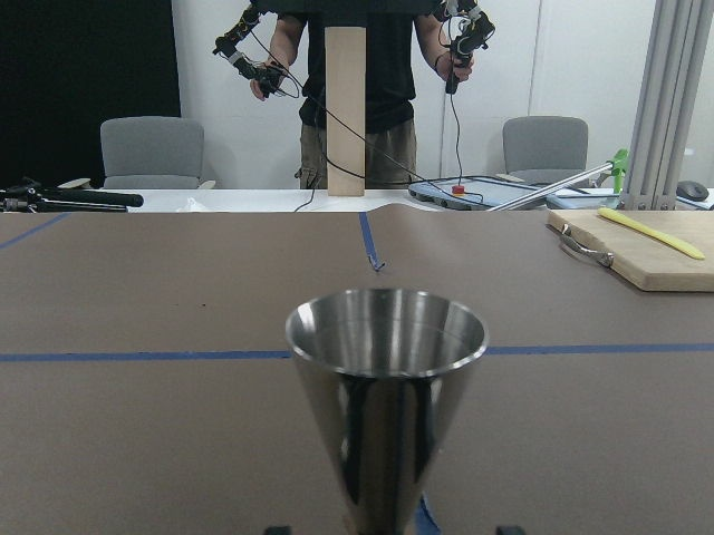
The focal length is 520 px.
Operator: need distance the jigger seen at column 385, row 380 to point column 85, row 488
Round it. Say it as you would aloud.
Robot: twenty centimetres
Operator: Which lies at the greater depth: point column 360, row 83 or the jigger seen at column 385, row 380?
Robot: point column 360, row 83
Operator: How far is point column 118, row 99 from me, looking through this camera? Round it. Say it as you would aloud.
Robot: two hundred thirty centimetres
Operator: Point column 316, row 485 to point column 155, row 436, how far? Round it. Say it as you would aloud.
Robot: nine centimetres
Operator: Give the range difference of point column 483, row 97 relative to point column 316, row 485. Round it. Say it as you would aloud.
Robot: two hundred twenty-nine centimetres
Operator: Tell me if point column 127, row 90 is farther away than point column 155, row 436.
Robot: yes
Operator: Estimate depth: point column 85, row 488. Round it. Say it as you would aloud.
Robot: twenty-three centimetres
